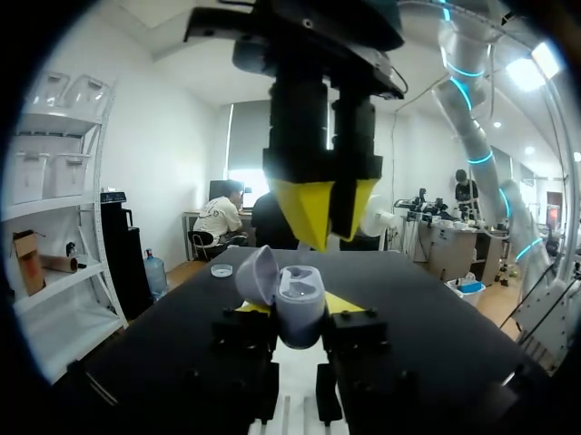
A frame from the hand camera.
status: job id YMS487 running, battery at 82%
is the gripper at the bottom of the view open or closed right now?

it's closed around a small white case.

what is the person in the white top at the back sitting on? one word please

chair

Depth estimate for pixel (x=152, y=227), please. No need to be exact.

Approx. 165 cm.

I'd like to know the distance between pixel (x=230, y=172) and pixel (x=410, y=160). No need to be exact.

Approx. 287 cm.

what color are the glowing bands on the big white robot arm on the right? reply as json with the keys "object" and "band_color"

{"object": "robot arm", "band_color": "blue"}

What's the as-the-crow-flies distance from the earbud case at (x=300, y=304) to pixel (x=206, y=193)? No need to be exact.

Approx. 302 cm.

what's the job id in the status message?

job id YMS487

